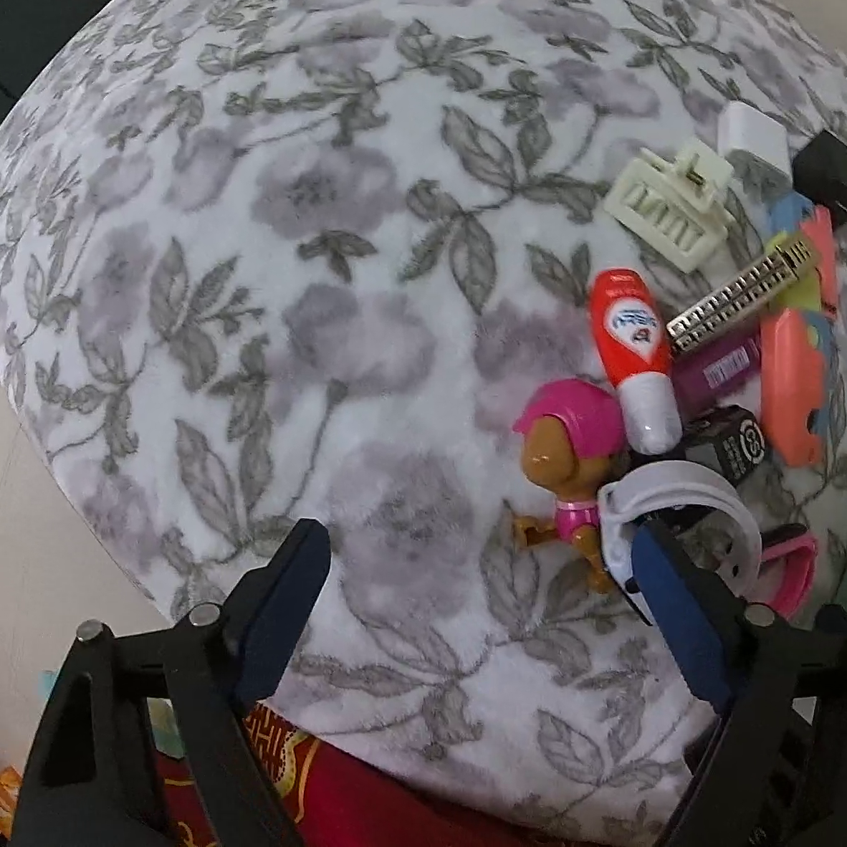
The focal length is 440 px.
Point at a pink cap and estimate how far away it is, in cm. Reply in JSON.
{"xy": [585, 408], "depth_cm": 13.7}
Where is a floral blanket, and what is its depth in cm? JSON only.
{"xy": [278, 250], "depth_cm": 17.1}
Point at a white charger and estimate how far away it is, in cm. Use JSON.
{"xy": [752, 140], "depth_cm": 15.9}
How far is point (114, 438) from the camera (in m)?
0.16
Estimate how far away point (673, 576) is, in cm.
8.6
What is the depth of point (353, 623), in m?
0.16
